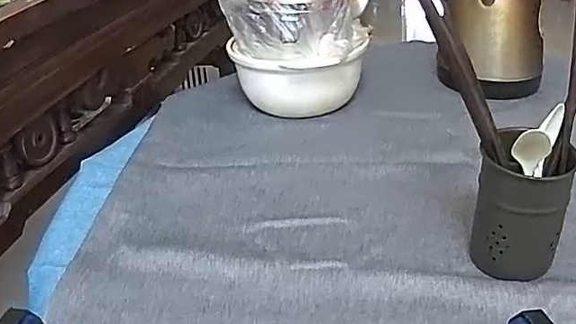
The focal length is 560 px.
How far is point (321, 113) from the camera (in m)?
0.678
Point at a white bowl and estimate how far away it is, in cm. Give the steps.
Location: (284, 89)
Edge pixels: (239, 80), (360, 76)
Size in pixels = sqrt((360 - 239)**2 + (80 - 76)**2) = 121 px
Real size ~ 14.9 cm
Depth = focal length * real size / size in pixels = 560 * 14.9 / 121 = 69.0 cm
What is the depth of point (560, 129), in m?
0.384
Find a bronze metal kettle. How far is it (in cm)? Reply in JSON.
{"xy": [495, 0], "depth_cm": 64.4}
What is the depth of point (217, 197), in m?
0.542
